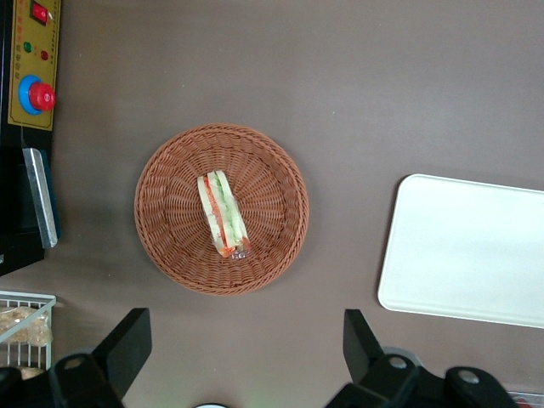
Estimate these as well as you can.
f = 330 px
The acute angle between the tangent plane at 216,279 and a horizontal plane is 53 degrees.
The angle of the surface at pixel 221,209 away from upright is 52 degrees.
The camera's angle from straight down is 9 degrees.
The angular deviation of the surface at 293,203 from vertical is 31 degrees.
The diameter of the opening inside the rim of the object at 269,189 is 27.5 cm.
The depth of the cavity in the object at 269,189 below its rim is 4.4 cm.
